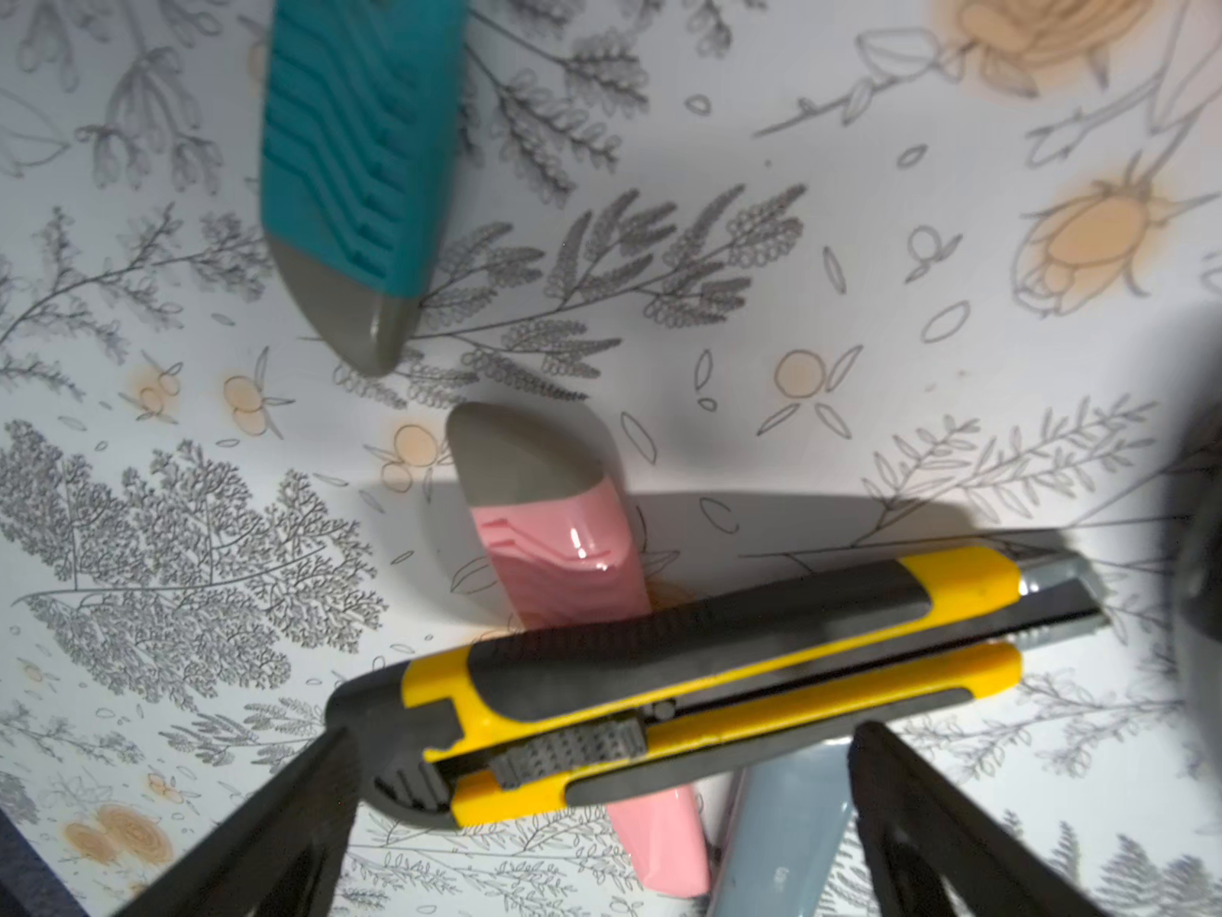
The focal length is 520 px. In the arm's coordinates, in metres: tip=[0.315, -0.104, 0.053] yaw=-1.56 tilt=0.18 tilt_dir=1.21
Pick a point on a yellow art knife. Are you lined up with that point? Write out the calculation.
Yellow art knife: pixel (715, 675)
Going straight down, the gripper lands at: (603, 719)
Error right in the picture ≈ 0.021 m
Error up in the picture ≈ 0.010 m
Picture right, in the arm's axes = (cos(yaw), sin(yaw)) = (cos(-1.56), sin(-1.56)) = (0.011, -1.000)
Picture up, in the arm's axes = (-sin(yaw), cos(yaw)) = (1.000, 0.011)
Move = error right × picture right + error up × picture up = 0.021 × (0.011, -1.000) + 0.010 × (1.000, 0.011) = (0.010, -0.021) m
New position = tip + move = (0.315, -0.104) + (0.010, -0.021) = (0.325, -0.125) m
Distance to move = √(0.010² + (-0.021)²) = 0.023 m
Lined up (within 0.02 m)? 0.023 ≥ 0.02, so no
